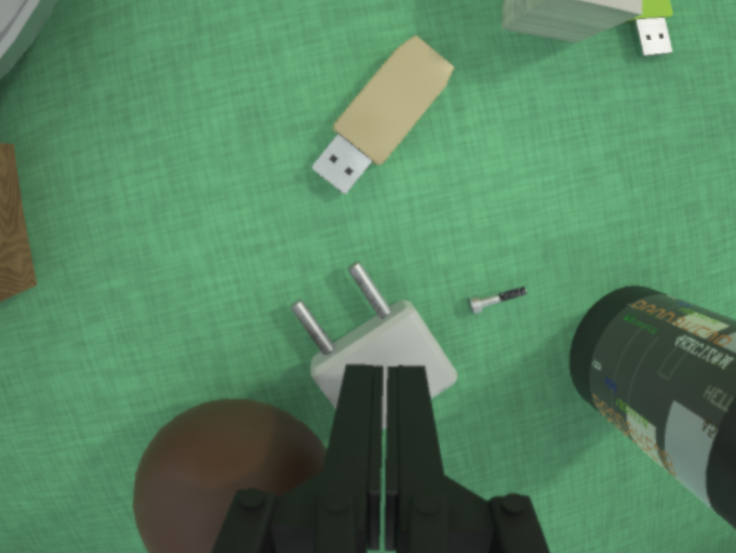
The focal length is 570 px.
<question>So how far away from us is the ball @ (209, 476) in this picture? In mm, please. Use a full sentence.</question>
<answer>The z-distance from the camera to the ball @ (209, 476) is 118 millimetres.</answer>
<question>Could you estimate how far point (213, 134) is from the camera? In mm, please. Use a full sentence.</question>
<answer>From the lens, point (213, 134) is about 151 millimetres away.</answer>
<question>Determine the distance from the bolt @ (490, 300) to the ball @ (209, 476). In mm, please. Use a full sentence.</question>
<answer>The vector from the bolt @ (490, 300) to the ball @ (209, 476) has a length of 92 millimetres.</answer>
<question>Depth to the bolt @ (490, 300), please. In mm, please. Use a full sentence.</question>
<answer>In camera coordinates, the bolt @ (490, 300) has a depth of 163 millimetres.</answer>
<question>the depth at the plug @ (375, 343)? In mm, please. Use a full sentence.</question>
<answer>The estimated depth of the plug @ (375, 343) from the camera is 152 millimetres.</answer>
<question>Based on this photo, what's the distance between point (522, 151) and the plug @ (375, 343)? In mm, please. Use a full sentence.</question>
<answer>The straight-line distance between point (522, 151) and the plug @ (375, 343) is 70 millimetres.</answer>
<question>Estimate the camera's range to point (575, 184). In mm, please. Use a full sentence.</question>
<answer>Relative to the camera, point (575, 184) sits at a depth of 164 millimetres.</answer>
